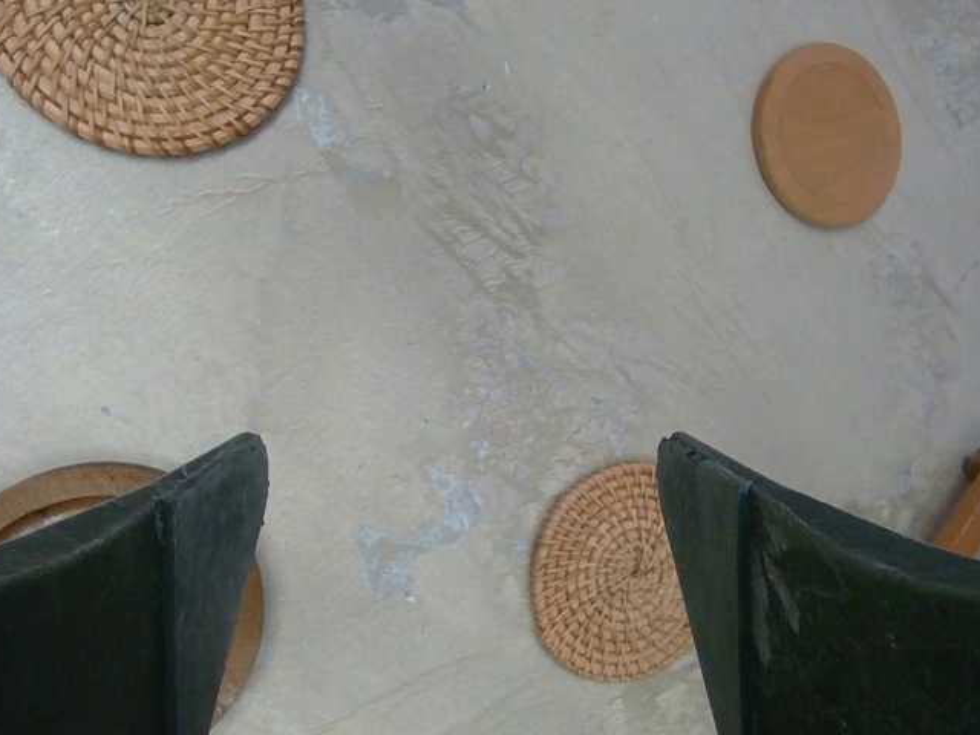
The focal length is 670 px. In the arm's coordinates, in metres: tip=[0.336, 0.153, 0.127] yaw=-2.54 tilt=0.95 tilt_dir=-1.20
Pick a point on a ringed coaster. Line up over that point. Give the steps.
Ringed coaster: at (57, 493)
Where the gripper would land: (373, 422)
Gap right in the image ≈ -0.108 m
Gap up in the image ≈ -0.022 m
Image right, in the arm's axes = (cos(yaw), sin(yaw)) = (cos(-2.54), sin(-2.54)) = (-0.824, -0.566)
Image up, in the arm's axes = (-sin(yaw), cos(yaw)) = (0.566, -0.824)
Move = gap right * image right + gap up * image up = -0.108 * (-0.824, -0.566) + (-0.022) * (0.566, -0.824) = (0.077, 0.079) m
Target = tip + move = (0.336, 0.153) + (0.077, 0.079) = (0.413, 0.232) m
Distance to move = sqrt(0.077^2 + 0.079^2) = 0.110 m
Lined up already (within 0.02 m)? 0.110 >= 0.02, so no
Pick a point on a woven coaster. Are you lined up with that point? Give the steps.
Woven coaster: at (156, 75)
Where the gripper would land: (373, 422)
Gap right in the image ≈ -0.078 m
Gap up in the image ≈ 0.123 m
Image right, in the arm's axes = (cos(yaw), sin(yaw)) = (cos(-2.54), sin(-2.54)) = (-0.824, -0.566)
Image up, in the arm's axes = (-sin(yaw), cos(yaw)) = (0.566, -0.824)
Move = gap right * image right + gap up * image up = -0.078 * (-0.824, -0.566) + 0.123 * (0.566, -0.824) = (0.134, -0.057) m
Target = tip + move = (0.336, 0.153) + (0.134, -0.057) = (0.470, 0.096) m
Distance to move = sqrt(0.134^2 + (-0.057)^2) = 0.146 m
Lined up (within 0.02 m)? 0.146 >= 0.02, so no
